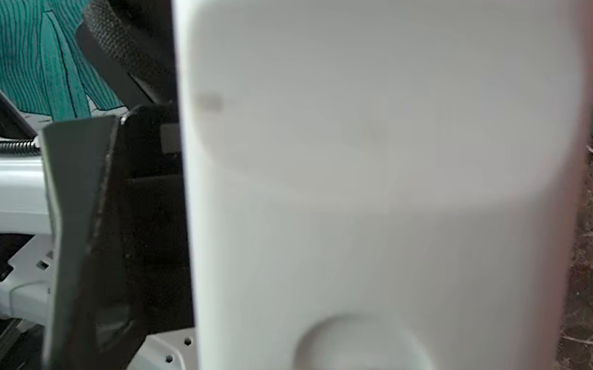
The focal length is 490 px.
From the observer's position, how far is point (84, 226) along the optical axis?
11.8cm

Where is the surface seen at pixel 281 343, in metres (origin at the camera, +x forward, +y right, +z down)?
(0.065, -0.001, 0.018)

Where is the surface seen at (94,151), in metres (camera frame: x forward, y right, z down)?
(0.139, -0.053, -0.009)

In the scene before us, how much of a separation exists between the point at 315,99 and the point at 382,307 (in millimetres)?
25

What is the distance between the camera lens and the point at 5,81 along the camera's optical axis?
71.3 centimetres

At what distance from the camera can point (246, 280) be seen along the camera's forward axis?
63mm

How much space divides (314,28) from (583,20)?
0.094 feet

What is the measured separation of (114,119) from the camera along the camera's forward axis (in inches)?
5.95

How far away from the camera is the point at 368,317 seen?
0.062 m

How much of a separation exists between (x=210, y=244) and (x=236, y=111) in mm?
17

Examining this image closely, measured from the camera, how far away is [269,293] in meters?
0.063

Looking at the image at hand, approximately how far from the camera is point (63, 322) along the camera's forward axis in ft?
0.331

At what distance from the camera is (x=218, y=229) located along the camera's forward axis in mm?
63

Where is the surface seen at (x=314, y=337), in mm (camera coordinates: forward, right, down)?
(64, 3, 18)

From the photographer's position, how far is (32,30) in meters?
0.671
